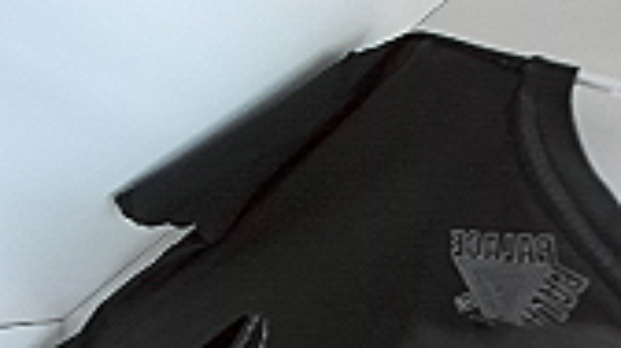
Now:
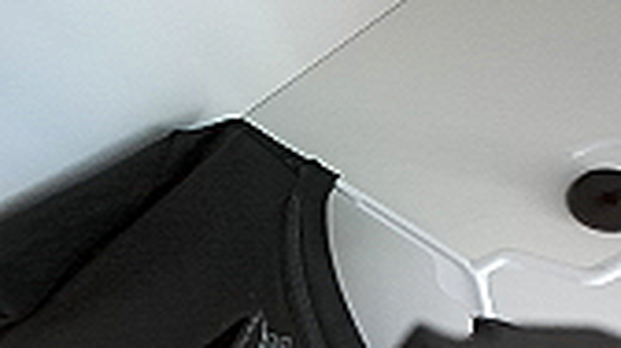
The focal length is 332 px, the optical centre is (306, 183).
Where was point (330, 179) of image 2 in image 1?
[570, 74]
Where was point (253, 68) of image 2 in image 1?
out of view
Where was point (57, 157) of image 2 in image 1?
[245, 88]
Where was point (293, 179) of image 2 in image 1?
[517, 79]
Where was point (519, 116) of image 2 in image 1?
out of view
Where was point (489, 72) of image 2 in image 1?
out of view
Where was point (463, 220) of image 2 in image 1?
out of view
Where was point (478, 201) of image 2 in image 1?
out of view
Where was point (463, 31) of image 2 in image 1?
out of view
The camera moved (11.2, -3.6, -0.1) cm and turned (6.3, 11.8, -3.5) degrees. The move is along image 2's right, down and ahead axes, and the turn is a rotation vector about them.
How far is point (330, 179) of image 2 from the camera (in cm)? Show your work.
In image 1: (570, 74)
Lens distortion: small
Corrected for the turn = (570, 74) rotated by (-6.3, -11.8, 3.5) degrees = (472, 136)
Shift in x = 472 - 330 = 142 px
Pixels from centre = 472 - 306 = 166 px
Depth = (focal length * move right - pixels from centre * move ahead) / shift = (332 * 11.2 - 166 * (-0.1)) / 142 = (3718.4 - (-16.6)) / 142 = 3735 / 142 = 26.3 cm
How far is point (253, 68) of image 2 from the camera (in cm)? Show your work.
In image 1: out of view, so can't triangulate
Depth ~ 35.5 cm
